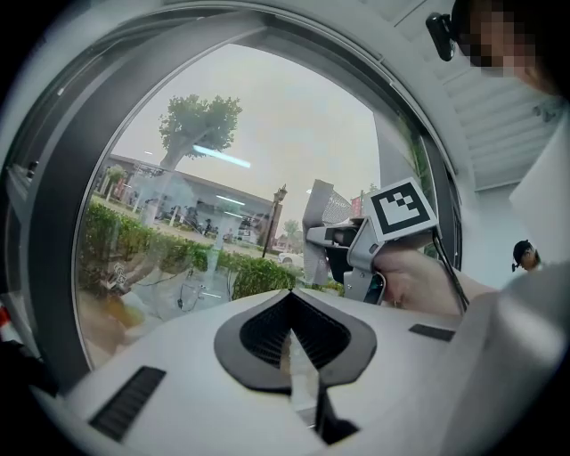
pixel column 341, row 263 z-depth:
20 centimeters
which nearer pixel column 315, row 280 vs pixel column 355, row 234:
pixel column 355, row 234
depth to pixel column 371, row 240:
13 centimeters
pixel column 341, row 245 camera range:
18 centimeters
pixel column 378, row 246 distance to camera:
12 centimeters
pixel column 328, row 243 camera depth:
19 centimeters
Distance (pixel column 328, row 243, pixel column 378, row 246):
8 centimeters
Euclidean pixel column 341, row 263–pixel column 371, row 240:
8 centimeters
